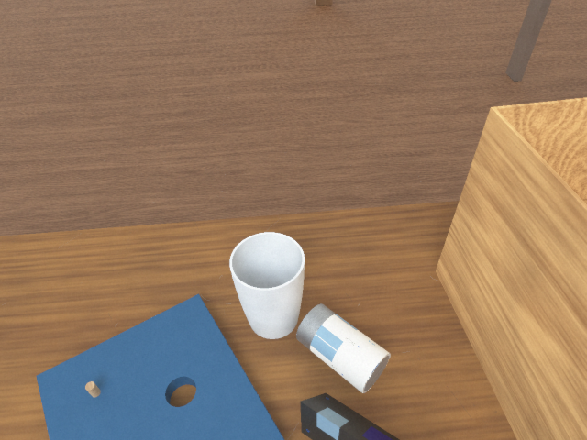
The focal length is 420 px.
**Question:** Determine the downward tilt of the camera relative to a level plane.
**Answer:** 45 deg

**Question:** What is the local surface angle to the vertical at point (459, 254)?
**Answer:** 0 deg

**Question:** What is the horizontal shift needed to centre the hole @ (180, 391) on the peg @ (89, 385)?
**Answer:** 5.9 centimetres

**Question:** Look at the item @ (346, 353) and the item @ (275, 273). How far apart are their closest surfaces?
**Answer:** 0.8 centimetres

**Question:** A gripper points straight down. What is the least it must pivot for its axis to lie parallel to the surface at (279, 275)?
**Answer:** 6 deg

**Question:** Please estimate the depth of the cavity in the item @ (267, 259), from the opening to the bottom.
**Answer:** 6.9 centimetres

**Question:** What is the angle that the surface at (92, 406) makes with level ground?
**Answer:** 0 deg

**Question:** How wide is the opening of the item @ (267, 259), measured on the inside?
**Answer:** 4.9 centimetres

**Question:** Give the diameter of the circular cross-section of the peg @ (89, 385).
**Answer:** 0.6 centimetres

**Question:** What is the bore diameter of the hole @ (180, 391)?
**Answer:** 2.1 centimetres

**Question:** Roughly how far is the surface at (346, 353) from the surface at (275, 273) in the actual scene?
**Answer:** 8.7 centimetres

